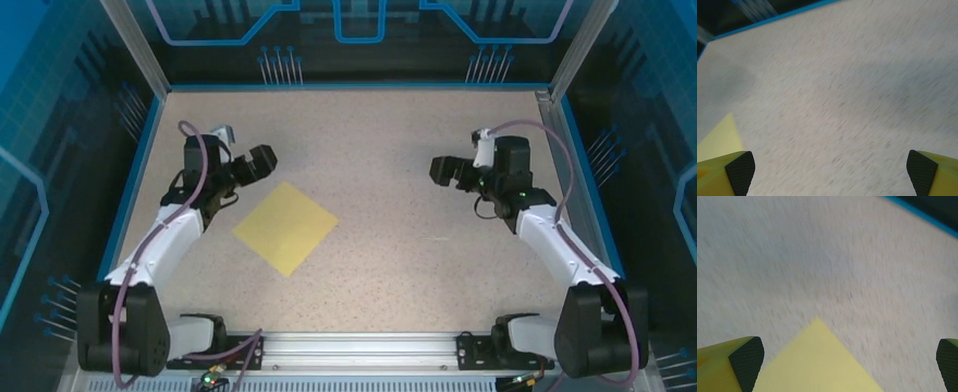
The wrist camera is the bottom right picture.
left or right to line up w/ the sheet at <819, 364>?
Answer: left
Find how much the sheet at <819, 364> is above or below the end effector axis, per the wrist camera. (Unit: centimeters) Number only. Positive means down.
Answer: 13.9
How much more must the gripper move forward for its fingers to be level with the sheet at <819, 364> (centimeters)? Number only.
Answer: 9.6
